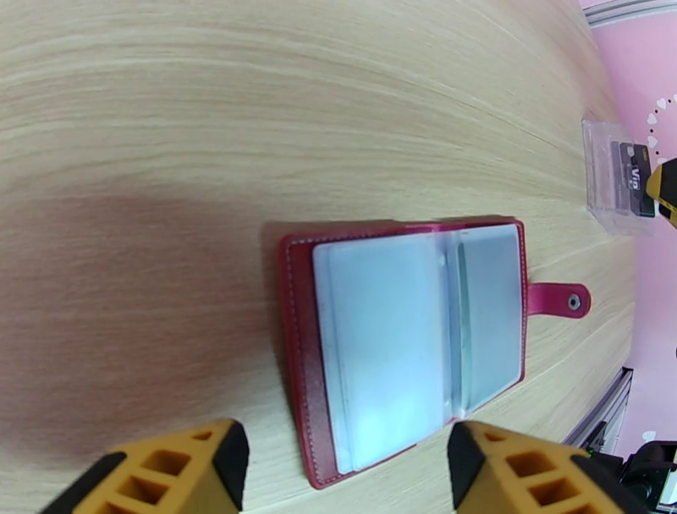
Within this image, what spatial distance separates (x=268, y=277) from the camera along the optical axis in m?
0.12

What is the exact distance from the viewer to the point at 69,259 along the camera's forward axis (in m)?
0.09

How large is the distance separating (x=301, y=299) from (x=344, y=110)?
0.257 ft

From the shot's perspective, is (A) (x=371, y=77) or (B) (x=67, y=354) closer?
(B) (x=67, y=354)

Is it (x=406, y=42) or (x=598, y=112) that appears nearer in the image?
(x=406, y=42)

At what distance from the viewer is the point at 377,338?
0.13 metres

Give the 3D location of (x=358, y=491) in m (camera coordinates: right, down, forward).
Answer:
(0.008, 0.108, 0.143)

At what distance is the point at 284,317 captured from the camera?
0.12 meters

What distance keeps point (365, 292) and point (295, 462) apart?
75 mm

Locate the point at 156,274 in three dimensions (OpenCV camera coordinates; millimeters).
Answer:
(-58, 3, 102)

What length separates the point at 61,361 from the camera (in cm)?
8.3

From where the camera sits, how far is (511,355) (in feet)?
0.60

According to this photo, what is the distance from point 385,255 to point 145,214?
0.288ft

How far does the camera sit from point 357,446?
0.429 ft

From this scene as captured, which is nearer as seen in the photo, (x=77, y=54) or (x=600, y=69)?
(x=77, y=54)

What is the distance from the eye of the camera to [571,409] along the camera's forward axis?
280 millimetres

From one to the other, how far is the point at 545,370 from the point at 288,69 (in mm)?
264

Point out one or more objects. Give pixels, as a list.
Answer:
- clear case (613,178)
